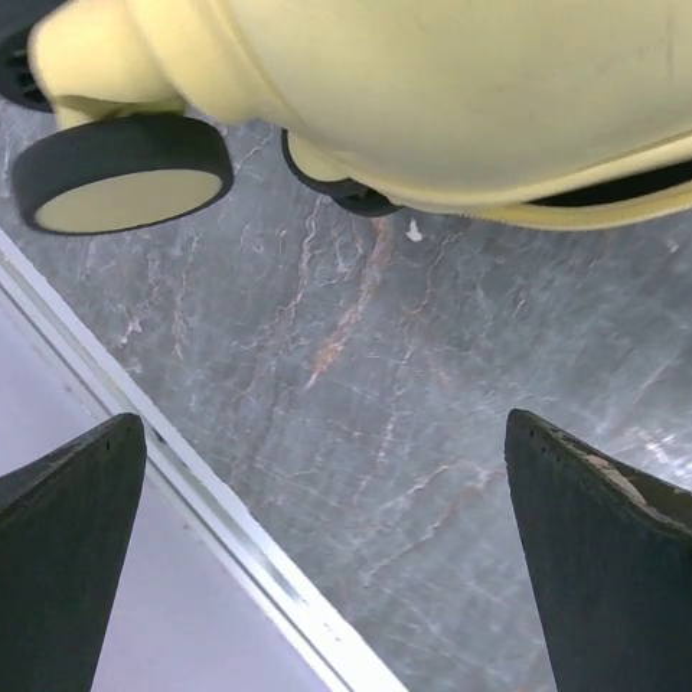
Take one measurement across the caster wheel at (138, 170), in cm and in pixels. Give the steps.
True size ≈ 5.3 cm
Edge pixels: (12, 193), (227, 154)
Size in the image = sqrt((227 - 12)^2 + (193 - 154)^2) = 219 px
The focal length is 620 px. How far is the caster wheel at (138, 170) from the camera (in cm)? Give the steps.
Depth = focal length * true size / size in the image = 620 * 5.3 / 219 = 15.0 cm
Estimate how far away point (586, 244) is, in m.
0.28
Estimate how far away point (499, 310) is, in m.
0.30
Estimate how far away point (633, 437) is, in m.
0.29
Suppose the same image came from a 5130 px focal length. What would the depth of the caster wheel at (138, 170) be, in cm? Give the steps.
Depth = focal length * true size / size in the image = 5130 * 5.3 / 219 = 124.2 cm
